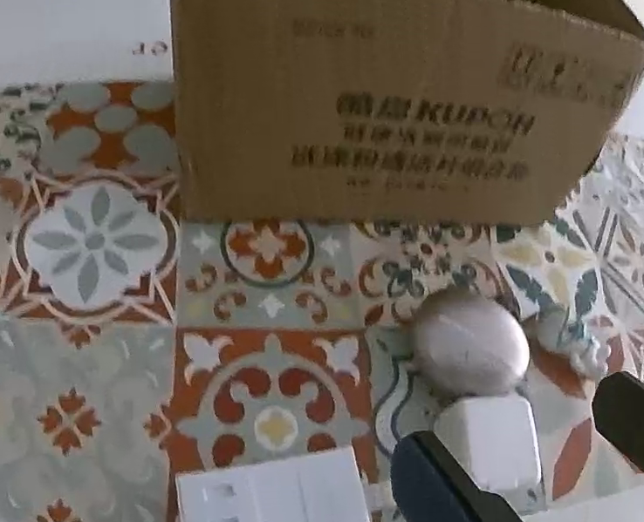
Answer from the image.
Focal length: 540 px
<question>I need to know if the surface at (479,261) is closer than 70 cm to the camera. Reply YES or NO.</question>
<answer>YES</answer>
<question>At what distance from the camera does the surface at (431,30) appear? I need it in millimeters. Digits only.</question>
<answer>197</answer>
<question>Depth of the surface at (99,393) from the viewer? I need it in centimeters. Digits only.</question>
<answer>22.1</answer>
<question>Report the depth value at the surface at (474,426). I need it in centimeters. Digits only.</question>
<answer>22.0</answer>
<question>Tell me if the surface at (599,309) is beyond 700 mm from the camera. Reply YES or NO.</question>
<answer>NO</answer>
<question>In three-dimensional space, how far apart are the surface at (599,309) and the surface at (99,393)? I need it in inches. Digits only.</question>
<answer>11.7</answer>
